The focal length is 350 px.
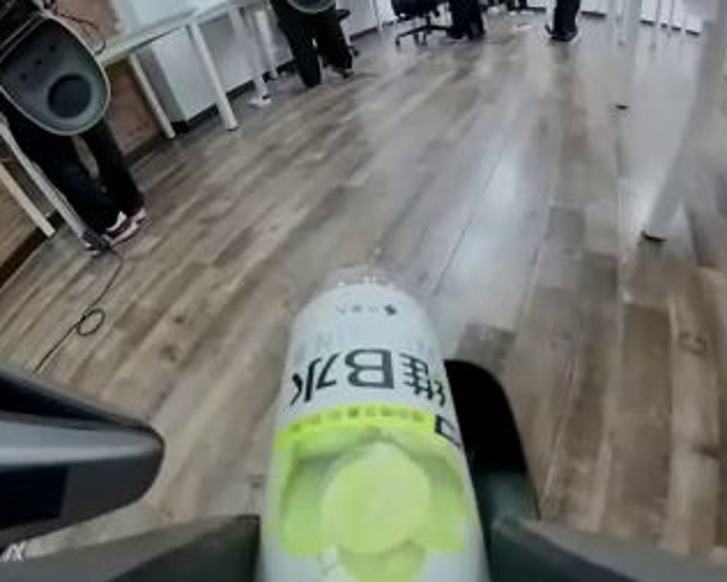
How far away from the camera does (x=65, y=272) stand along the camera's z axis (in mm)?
1341

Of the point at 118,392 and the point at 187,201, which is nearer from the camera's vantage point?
the point at 118,392

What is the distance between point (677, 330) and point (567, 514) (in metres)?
0.453

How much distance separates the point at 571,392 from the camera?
521 mm

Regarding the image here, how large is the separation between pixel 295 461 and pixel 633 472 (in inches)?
22.87

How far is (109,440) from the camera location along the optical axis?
9.8cm

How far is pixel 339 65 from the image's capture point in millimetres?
2454

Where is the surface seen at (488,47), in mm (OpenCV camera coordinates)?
(1020, -2094, 2641)

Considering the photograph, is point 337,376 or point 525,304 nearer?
point 337,376

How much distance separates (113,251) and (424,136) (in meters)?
1.357

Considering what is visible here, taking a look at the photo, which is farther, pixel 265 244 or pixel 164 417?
pixel 265 244

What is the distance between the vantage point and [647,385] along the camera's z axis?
492 mm

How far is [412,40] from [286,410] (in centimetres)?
423.8

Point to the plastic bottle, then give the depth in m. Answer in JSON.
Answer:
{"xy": [353, 488], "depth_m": 0.068}

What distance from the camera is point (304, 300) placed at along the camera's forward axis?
0.824m

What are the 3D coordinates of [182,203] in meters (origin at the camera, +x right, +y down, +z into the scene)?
(-0.782, -0.399, 1.447)

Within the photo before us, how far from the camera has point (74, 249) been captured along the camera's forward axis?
1.483 meters

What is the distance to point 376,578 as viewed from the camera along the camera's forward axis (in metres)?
0.053
